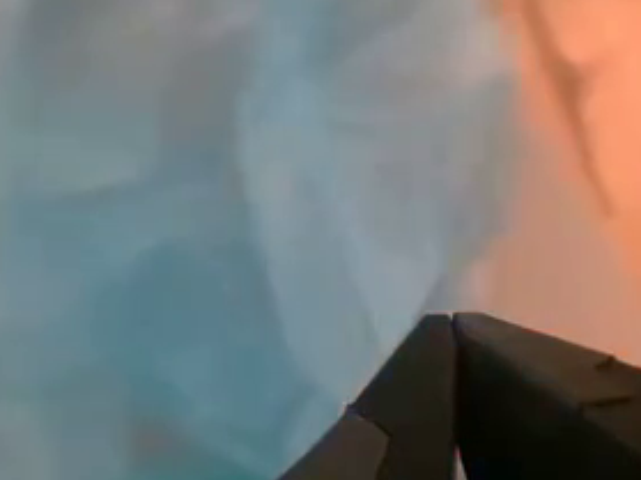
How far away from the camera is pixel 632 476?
58mm

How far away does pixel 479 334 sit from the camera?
93 millimetres

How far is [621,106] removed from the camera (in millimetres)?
439

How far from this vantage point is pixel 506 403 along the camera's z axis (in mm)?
75

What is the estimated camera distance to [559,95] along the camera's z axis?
46.5 centimetres

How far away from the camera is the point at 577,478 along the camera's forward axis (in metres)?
0.060
